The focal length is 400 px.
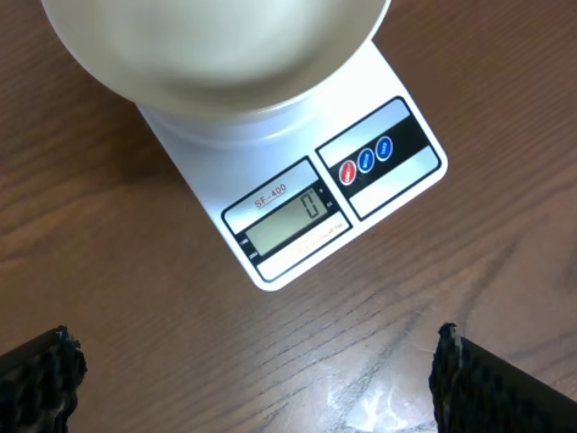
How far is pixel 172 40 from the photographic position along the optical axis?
0.772ft

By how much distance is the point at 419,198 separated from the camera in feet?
0.92

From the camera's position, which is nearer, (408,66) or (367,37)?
(367,37)

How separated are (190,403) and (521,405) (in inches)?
9.15

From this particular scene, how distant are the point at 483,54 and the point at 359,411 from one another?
265mm

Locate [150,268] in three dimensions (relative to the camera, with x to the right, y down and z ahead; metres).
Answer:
(-0.094, 0.036, 0.263)

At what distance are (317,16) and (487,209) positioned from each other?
172 mm

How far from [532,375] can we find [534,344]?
0.067 feet

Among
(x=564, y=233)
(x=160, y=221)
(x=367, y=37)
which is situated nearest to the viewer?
(x=367, y=37)

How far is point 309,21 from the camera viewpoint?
0.24 m

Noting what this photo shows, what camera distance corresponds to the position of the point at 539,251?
0.935 feet

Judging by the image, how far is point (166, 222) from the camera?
26.6 centimetres

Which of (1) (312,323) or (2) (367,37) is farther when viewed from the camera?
(1) (312,323)

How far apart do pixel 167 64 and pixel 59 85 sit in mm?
96

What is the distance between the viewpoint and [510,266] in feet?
0.93

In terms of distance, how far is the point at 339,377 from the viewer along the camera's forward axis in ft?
0.88

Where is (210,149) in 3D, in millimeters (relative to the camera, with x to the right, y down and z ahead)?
(-50, -42, 249)

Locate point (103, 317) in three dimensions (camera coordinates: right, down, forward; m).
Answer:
(-0.125, 0.068, 0.258)

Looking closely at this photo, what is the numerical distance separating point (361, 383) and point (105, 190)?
218 millimetres

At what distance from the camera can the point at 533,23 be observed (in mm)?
297

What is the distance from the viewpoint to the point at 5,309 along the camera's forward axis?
9.98 inches

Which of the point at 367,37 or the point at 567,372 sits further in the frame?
the point at 567,372

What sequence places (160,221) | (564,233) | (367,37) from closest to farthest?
(367,37) < (160,221) < (564,233)
